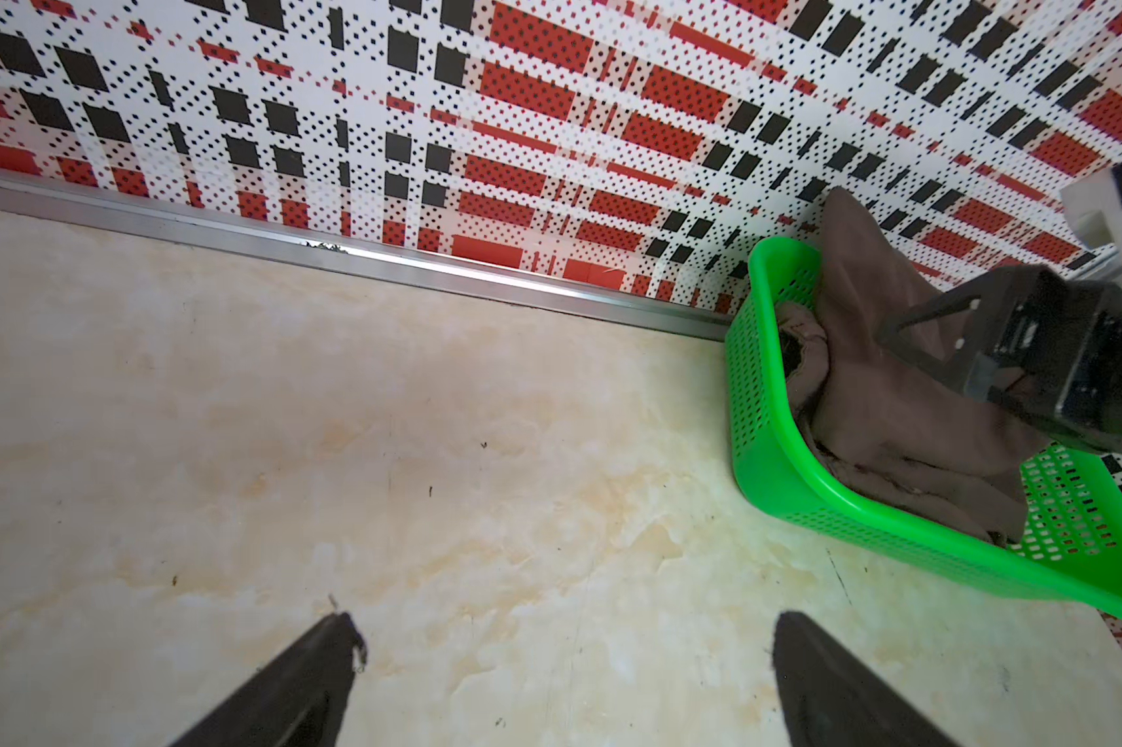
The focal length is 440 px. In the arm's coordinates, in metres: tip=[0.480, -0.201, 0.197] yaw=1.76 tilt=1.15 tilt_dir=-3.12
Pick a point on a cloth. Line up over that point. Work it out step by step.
Cloth: pixel (923, 448)
Going straight down, the gripper lands at: (443, 702)
Offset right in the picture: about 0.347 m
Offset up in the picture: about 0.161 m
Picture right, in the arm's axes = (cos(yaw), sin(yaw)) = (cos(1.76), sin(1.76)) = (-0.188, 0.982)
Picture up, in the arm's axes = (-sin(yaw), cos(yaw)) = (-0.982, -0.188)
Move = offset right * picture right + offset up * picture up = 0.347 * (-0.188, 0.982) + 0.161 * (-0.982, -0.188) = (-0.223, 0.310) m
New position = tip + move = (0.480, -0.201) + (-0.223, 0.310) = (0.257, 0.109) m
Distance to move = sqrt((-0.223)^2 + 0.310^2) = 0.382 m
Lined up to begin with (within 0.02 m)? 0.382 >= 0.02, so no
